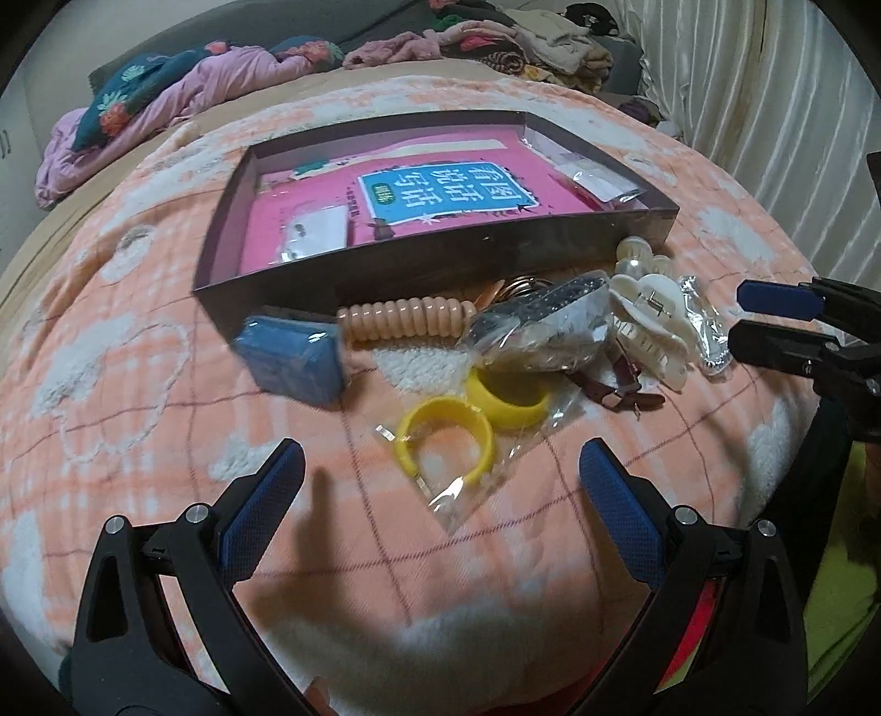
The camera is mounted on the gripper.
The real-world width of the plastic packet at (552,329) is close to 3.1 cm.
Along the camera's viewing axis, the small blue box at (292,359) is 11.9 cm out.
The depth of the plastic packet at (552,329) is 12.0 cm.
